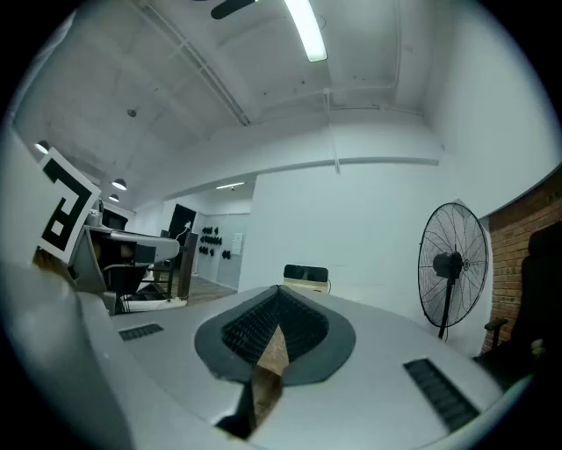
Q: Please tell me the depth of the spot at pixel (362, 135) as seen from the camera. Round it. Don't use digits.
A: One hundred twenty-five centimetres.
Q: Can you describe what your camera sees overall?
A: I see a white-walled room with a high ceiling and a bright strip light through a fisheye lens. A grey surface with a dark, ridged piece fills the foreground, with a black standing fan and a dark chair on the right. On the left there are desks, hanging lamps and a black-and-white marker.
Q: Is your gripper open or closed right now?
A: It's hard to tell from this view.
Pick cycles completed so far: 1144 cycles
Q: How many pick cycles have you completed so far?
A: 1144 cycles
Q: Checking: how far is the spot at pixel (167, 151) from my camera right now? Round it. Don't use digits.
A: Two hundred ninety-three centimetres.
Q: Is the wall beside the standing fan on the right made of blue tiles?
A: No, it's brown brick.
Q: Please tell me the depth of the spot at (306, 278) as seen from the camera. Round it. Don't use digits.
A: Sixty-eight centimetres.
